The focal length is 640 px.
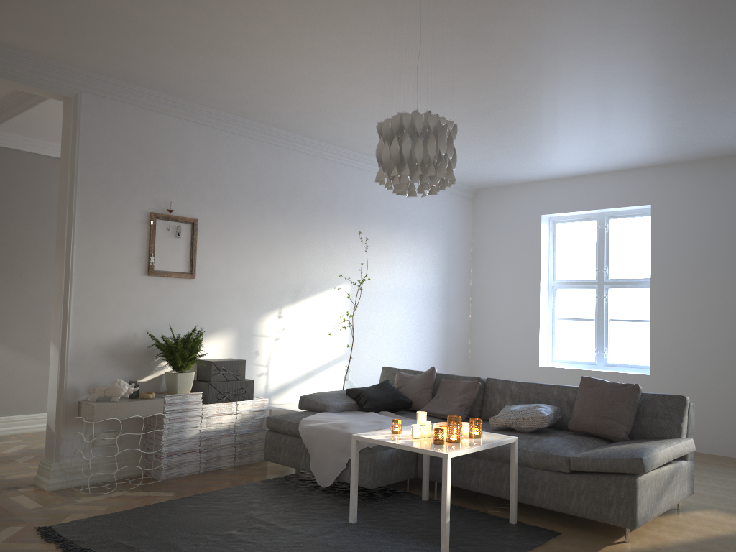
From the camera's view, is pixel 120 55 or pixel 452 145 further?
pixel 120 55

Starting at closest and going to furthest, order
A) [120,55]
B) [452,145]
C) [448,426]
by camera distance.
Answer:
[452,145] → [448,426] → [120,55]

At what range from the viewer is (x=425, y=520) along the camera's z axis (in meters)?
3.73

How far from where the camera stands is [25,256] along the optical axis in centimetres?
606

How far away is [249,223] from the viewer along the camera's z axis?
17.6 ft

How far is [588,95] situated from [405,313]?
3.13 m

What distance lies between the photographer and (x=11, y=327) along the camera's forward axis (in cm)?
596

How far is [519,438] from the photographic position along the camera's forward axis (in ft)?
13.2

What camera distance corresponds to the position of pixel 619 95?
176 inches

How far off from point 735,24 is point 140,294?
4.09m

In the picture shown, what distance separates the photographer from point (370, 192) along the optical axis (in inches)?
256

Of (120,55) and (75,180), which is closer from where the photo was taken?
(120,55)

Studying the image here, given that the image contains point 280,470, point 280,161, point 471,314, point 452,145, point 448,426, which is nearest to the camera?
point 452,145

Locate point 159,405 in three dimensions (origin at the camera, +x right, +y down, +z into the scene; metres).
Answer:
(-1.44, 0.83, 4.41)

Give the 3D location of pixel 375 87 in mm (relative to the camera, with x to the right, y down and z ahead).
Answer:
(53, -1386, 4445)

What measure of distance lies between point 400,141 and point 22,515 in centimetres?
299

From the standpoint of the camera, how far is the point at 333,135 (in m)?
5.66

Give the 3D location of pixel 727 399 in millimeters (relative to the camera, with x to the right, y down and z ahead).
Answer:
(3311, 1051, 5878)

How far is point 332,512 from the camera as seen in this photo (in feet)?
12.6

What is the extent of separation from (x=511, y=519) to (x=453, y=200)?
455 centimetres

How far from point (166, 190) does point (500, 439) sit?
9.89 ft

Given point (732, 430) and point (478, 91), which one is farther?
point (732, 430)

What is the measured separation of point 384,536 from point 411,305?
3731mm
